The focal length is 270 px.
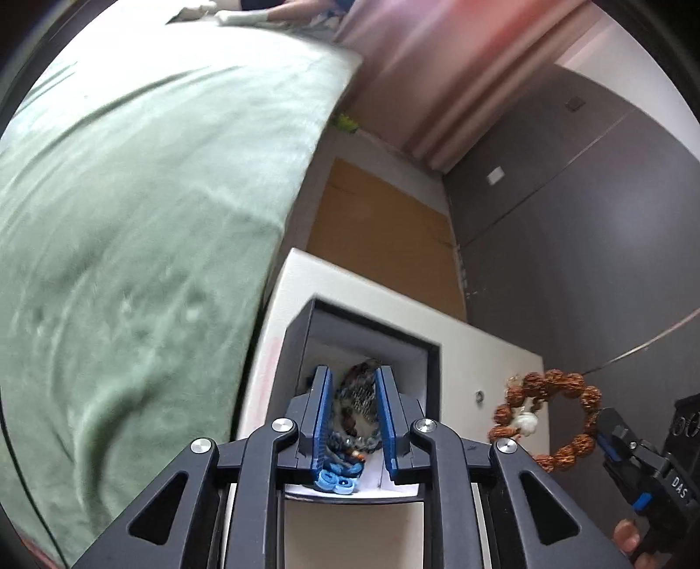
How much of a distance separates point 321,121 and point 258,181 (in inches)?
9.09

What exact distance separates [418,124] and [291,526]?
61.23 inches

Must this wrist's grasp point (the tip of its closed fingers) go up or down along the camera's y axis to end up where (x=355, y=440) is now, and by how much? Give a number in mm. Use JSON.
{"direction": "down", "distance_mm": 56}

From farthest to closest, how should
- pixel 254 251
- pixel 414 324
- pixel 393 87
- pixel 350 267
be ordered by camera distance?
1. pixel 393 87
2. pixel 350 267
3. pixel 414 324
4. pixel 254 251

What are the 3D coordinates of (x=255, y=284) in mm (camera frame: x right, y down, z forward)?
(-76, -16, 203)

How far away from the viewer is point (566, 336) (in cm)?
59.6

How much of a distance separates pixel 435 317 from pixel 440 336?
0.022m

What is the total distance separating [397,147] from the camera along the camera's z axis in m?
1.330

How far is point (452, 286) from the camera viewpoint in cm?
105.0

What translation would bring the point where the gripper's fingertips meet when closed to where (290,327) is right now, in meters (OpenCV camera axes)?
(-0.041, -0.019, 0.047)

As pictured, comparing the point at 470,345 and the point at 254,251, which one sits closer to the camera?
the point at 254,251

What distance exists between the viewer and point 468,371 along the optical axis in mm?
274

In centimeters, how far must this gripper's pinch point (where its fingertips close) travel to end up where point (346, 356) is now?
7.4

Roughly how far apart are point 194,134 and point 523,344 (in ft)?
3.123

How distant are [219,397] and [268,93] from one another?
478 mm

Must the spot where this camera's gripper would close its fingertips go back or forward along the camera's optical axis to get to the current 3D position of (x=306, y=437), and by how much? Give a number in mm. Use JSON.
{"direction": "back", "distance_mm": 57}

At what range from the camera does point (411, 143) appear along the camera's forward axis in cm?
128.7

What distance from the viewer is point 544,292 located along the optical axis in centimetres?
70.9

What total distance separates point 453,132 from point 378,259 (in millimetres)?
948

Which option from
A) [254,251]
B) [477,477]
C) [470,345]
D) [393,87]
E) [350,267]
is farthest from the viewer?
[393,87]

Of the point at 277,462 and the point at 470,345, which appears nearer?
the point at 277,462

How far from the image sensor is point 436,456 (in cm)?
6.2

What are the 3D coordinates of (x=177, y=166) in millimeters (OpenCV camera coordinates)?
(-177, -140, 204)

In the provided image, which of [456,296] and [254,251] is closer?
[254,251]

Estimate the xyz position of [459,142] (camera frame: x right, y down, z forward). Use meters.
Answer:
(0.597, -0.902, 1.220)

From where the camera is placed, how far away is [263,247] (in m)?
0.221

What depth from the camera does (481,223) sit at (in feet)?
3.564
